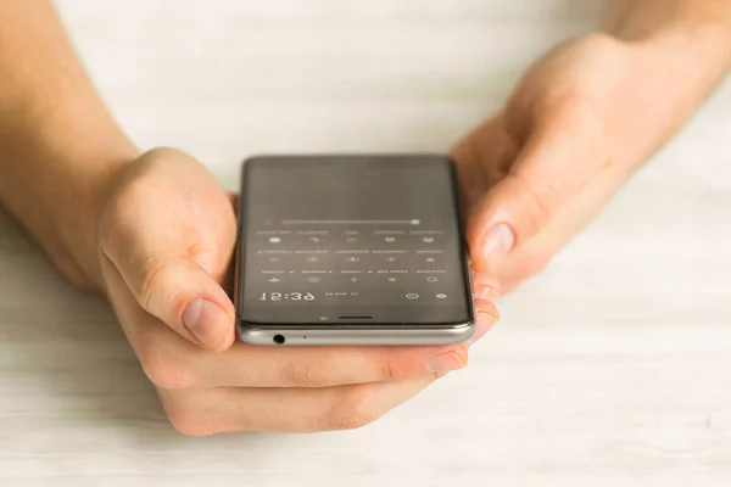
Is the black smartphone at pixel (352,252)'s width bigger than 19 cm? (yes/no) no
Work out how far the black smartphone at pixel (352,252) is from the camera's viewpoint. Close to 48.5 cm.
